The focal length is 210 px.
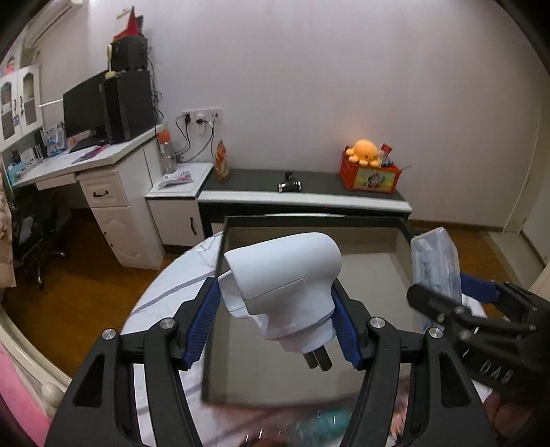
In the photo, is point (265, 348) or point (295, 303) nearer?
point (295, 303)

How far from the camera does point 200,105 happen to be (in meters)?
1.03

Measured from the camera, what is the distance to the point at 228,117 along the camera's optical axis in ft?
3.56

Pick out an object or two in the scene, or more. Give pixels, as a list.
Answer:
- dark-rimmed glass-walled tray [378,265]

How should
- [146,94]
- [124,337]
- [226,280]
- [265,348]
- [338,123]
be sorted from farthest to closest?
[338,123] > [146,94] > [265,348] > [226,280] > [124,337]

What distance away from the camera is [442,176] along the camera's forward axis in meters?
1.25

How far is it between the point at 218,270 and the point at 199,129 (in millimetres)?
1147

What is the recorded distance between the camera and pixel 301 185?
1.13m

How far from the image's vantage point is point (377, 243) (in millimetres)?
322

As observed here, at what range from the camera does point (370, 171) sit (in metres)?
1.05

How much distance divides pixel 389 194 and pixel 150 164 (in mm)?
1382

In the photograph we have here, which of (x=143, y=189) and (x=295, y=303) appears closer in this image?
(x=295, y=303)

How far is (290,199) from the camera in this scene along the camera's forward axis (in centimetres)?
101.3

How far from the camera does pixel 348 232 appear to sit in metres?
0.31

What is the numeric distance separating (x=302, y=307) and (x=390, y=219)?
0.29 m

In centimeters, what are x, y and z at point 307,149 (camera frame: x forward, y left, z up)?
(120.3, -22.6, 46.3)

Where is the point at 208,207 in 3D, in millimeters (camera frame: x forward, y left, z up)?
(1029, 309, 97)

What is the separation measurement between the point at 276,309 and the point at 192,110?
1278 mm
